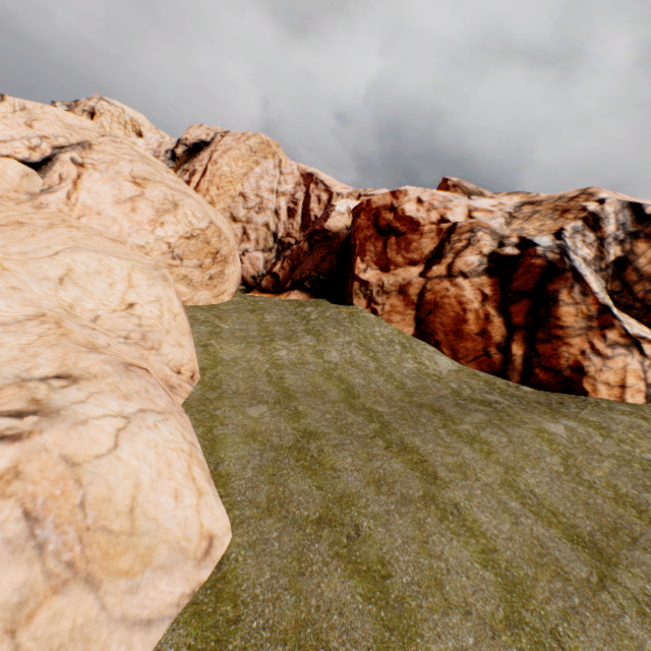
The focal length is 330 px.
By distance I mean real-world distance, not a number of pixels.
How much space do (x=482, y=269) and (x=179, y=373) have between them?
1948 cm

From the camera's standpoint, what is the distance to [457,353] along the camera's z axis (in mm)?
22172

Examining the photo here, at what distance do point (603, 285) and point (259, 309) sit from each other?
22.9m

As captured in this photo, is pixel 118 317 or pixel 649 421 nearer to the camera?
pixel 118 317

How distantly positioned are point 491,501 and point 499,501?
28cm

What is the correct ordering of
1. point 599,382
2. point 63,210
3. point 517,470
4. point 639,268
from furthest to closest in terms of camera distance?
point 63,210 → point 639,268 → point 599,382 → point 517,470

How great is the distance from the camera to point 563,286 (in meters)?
19.1

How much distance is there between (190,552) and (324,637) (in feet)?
9.70

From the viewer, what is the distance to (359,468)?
1016 cm

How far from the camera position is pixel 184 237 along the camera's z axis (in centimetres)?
2202

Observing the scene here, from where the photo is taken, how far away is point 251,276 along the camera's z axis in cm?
5188

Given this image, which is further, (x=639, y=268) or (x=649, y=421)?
(x=639, y=268)

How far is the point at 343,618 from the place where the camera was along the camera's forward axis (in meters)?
6.03

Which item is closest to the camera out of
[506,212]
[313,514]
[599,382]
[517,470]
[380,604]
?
[380,604]

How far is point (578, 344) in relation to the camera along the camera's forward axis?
18781 mm

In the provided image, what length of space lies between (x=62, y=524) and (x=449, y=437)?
454 inches

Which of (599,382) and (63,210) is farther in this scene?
(63,210)

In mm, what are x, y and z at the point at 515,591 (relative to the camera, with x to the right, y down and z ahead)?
(4205, 5896, 7215)

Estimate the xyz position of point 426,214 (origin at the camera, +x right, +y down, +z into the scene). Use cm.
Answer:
(810, -892, 2606)

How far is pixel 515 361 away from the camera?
20.3m

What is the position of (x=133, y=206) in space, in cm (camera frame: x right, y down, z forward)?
(-1282, -792, 2177)

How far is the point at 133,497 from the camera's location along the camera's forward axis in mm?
6410

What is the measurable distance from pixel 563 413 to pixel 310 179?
4955 cm
